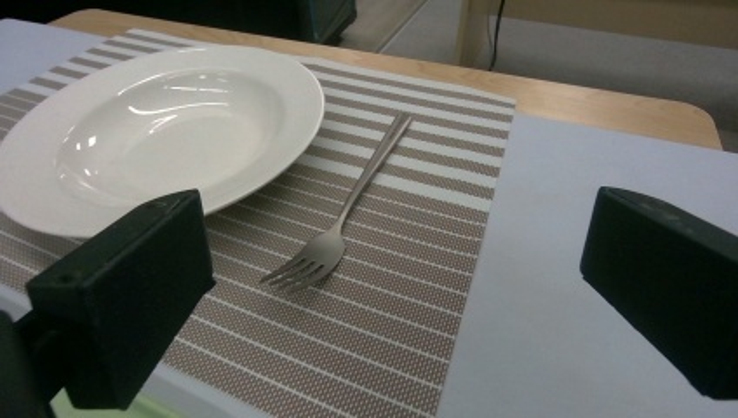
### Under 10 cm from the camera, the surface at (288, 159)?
no

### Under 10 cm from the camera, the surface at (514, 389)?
no

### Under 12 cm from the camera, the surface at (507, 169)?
no

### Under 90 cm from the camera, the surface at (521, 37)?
no

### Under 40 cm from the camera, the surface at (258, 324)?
yes

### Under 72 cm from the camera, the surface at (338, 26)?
no

